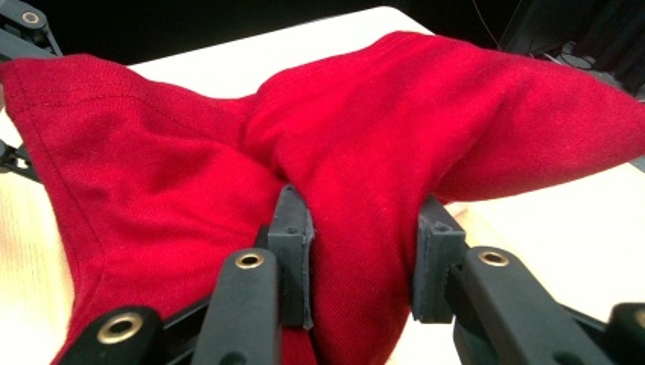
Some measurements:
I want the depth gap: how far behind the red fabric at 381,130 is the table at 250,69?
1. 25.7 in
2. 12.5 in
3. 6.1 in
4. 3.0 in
2. 12.5 in
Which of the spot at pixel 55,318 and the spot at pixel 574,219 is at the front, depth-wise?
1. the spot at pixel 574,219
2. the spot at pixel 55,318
2. the spot at pixel 55,318
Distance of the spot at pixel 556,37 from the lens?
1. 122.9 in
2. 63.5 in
2. 63.5 in
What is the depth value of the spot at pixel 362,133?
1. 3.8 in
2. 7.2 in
1. 3.8 in
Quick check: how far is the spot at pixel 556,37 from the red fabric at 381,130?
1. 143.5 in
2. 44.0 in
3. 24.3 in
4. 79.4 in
4. 79.4 in
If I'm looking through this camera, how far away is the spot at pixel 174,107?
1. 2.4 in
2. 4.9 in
2. 4.9 in
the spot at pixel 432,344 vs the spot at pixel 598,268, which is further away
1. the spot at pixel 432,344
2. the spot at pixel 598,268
2. the spot at pixel 598,268
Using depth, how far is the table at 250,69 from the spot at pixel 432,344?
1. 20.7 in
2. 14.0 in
2. 14.0 in
